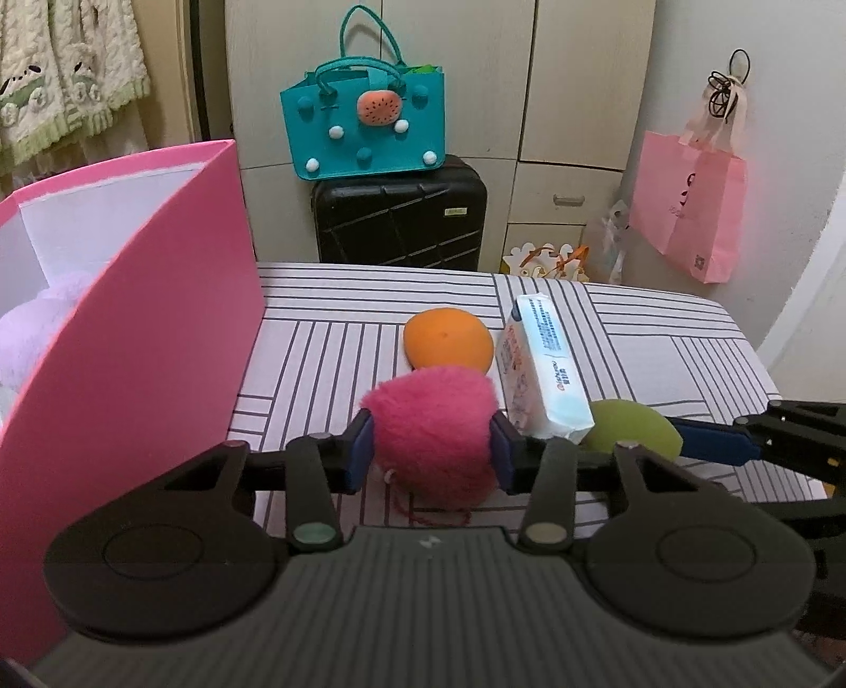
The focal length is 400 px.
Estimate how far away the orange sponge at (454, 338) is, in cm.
19.3
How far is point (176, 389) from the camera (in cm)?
12.1
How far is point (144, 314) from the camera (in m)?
0.101
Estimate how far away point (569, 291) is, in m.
0.273
